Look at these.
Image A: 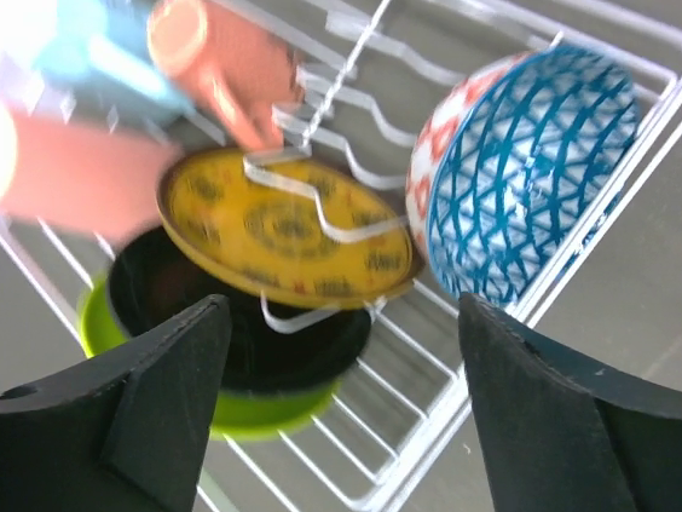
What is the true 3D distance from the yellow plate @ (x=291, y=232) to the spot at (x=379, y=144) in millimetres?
101 millimetres
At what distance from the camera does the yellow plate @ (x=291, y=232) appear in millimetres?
264 millimetres
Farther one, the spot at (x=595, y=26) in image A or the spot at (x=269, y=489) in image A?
the spot at (x=269, y=489) in image A
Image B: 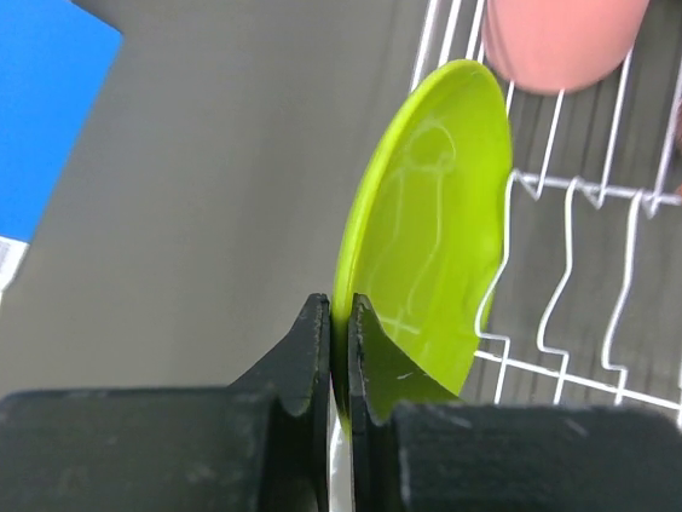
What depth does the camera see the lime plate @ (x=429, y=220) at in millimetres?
200 millimetres
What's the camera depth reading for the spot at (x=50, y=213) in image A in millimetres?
258 millimetres
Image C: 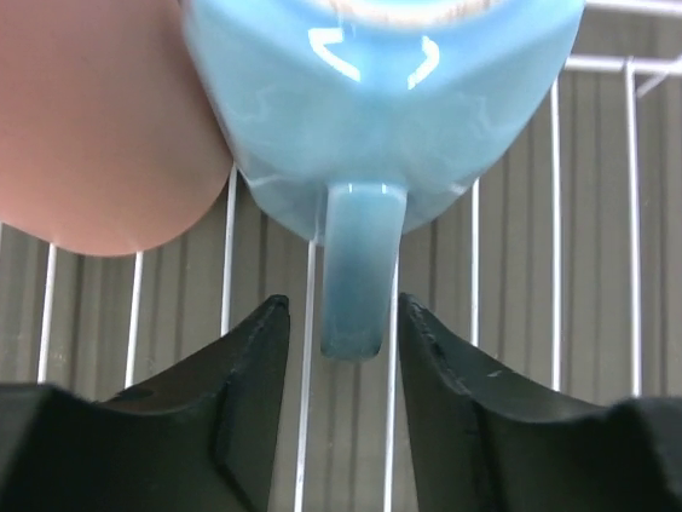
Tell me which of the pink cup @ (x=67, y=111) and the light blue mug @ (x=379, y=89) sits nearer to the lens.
the light blue mug
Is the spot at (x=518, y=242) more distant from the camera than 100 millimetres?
yes
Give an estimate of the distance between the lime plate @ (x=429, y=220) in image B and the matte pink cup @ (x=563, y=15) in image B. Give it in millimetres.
118 millimetres
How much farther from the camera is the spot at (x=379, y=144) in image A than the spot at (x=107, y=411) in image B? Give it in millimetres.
286 millimetres
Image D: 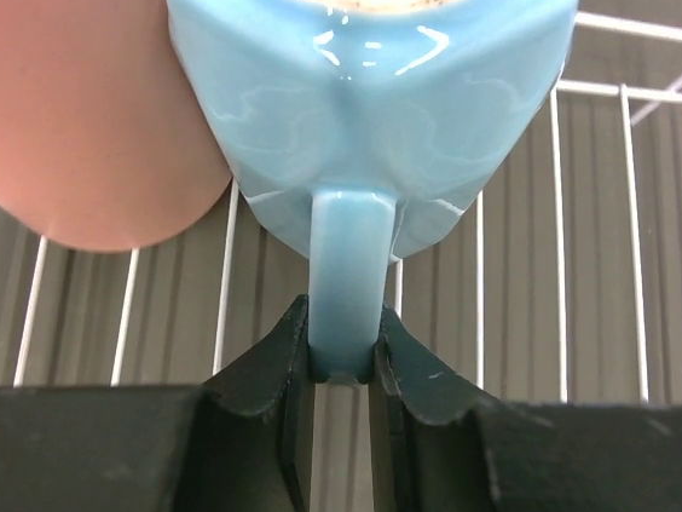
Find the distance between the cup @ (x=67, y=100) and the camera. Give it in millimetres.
86 millimetres
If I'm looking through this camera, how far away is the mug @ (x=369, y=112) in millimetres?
73 millimetres
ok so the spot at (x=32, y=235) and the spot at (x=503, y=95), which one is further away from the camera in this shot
the spot at (x=32, y=235)
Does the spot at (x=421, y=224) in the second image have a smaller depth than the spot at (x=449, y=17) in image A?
yes
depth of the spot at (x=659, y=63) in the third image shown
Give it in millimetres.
192 millimetres
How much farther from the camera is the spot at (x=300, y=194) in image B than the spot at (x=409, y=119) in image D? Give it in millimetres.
268 millimetres
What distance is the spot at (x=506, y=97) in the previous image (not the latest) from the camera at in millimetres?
71 millimetres
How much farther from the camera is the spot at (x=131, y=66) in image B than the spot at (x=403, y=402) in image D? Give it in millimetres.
326 millimetres
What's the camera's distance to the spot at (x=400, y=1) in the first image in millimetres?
322 millimetres
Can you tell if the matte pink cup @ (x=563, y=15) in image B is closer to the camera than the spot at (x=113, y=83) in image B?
yes
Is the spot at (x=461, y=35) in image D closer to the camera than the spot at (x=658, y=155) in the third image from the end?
yes
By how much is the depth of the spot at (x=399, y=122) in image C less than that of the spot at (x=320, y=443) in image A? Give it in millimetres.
253 millimetres
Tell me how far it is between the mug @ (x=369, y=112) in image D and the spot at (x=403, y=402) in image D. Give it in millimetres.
45 millimetres
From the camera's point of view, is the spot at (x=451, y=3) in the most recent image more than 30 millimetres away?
yes
